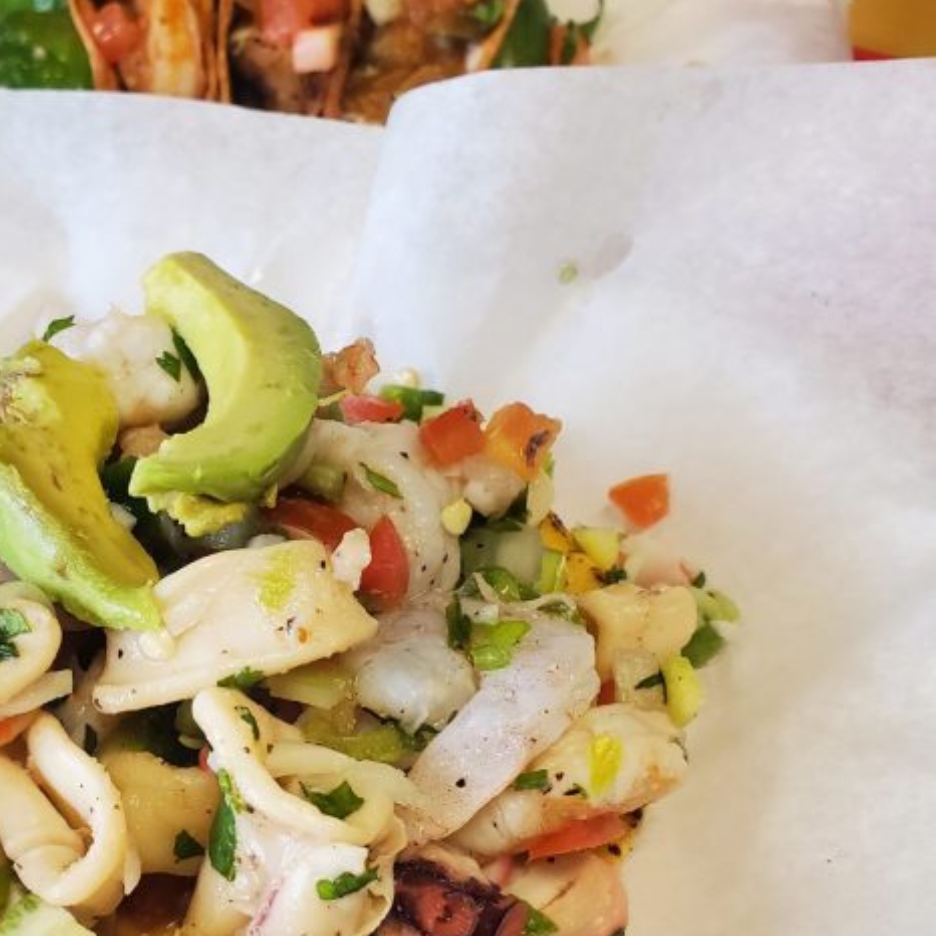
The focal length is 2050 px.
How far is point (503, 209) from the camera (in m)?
0.294
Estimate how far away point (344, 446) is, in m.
0.247
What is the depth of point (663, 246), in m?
0.284
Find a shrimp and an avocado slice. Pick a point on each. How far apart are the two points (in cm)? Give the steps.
Shrimp: at (583, 778), depth ≈ 23.0 cm
Avocado slice: at (55, 487), depth ≈ 23.1 cm
Gap in the image plane ≈ 6.8 cm
Depth gap = 23.1 - 23.0 = 0.1 cm
Distance = √(gap in the image plane² + depth gap²) = √(6.8² + 0.1²) = 6.8 cm
